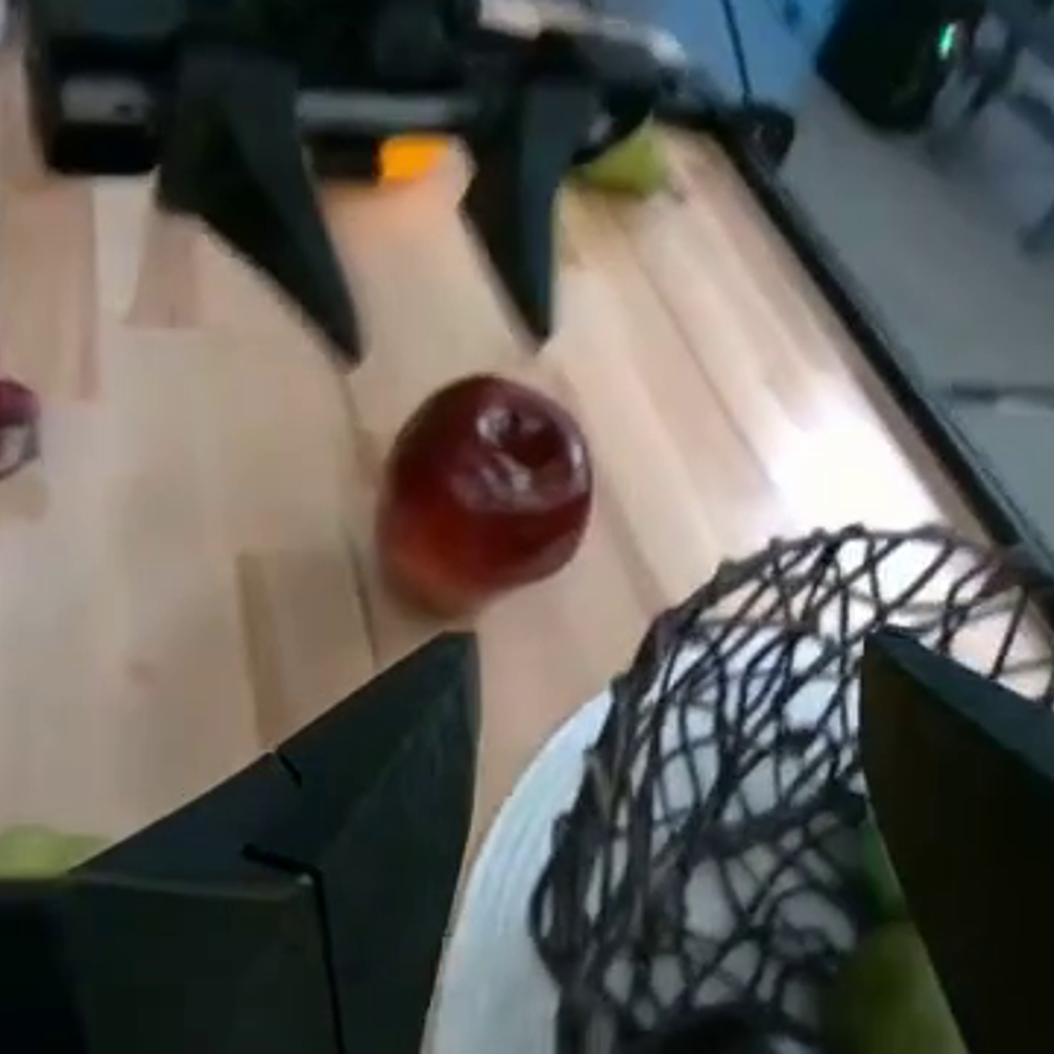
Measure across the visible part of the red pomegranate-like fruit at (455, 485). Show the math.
True size ≈ 7.3 cm
Edges: (390, 453), (576, 546)
Size in pixels = √((576 − 390)² + (546 − 453)²) = 208 px
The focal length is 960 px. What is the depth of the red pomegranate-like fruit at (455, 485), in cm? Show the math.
Depth = focal length × true size / size in pixels = 960 × 7.3 / 208 = 33.7 cm
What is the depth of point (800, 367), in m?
0.587
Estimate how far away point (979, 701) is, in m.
0.084
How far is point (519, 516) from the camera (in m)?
0.323
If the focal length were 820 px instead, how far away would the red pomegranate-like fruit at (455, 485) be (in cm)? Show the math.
Depth = focal length × true size / size in pixels = 820 × 7.3 / 208 = 28.8 cm
